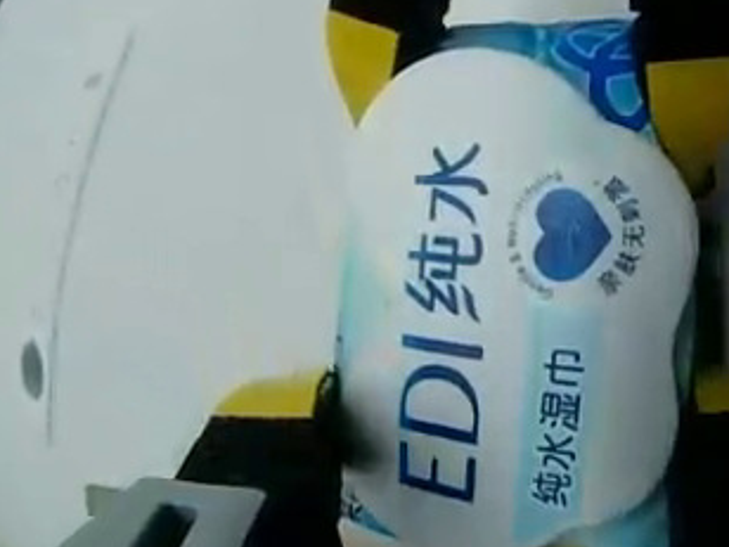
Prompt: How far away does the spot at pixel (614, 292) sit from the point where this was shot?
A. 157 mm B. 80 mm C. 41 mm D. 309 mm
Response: B

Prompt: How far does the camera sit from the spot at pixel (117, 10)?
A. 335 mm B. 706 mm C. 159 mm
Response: A

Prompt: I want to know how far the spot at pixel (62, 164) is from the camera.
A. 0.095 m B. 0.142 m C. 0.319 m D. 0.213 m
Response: C

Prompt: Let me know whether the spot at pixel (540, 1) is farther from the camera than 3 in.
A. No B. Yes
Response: B

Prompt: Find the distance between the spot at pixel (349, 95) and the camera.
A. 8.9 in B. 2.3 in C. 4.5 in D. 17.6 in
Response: C

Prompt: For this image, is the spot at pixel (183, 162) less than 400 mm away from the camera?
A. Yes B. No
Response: A

